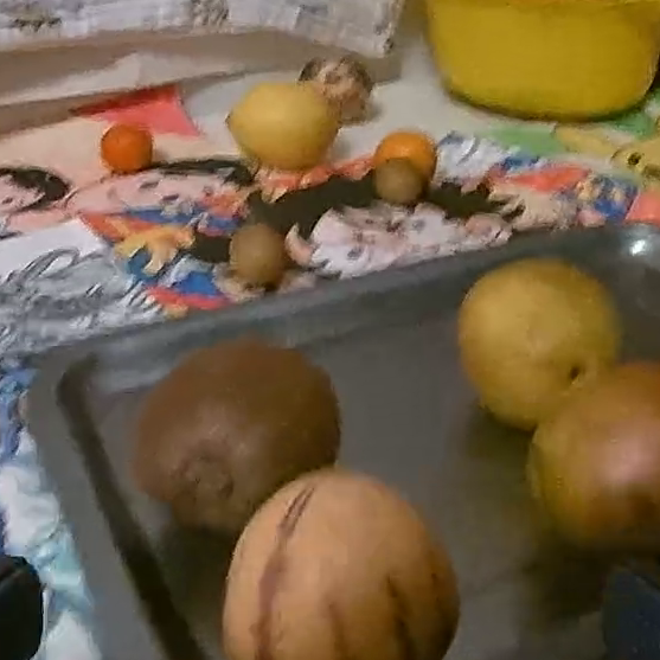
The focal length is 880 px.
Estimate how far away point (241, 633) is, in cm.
17.4
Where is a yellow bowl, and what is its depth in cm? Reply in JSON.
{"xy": [521, 52], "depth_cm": 56.8}
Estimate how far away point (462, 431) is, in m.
0.292
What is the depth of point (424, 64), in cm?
70.9
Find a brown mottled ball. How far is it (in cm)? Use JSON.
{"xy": [344, 593], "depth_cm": 16.8}
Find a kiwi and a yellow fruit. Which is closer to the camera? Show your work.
Kiwi: at (244, 416), depth: about 22.4 cm
Yellow fruit: at (534, 325), depth: about 25.9 cm
Comparison: 22.4 < 25.9
Closer to the camera: kiwi
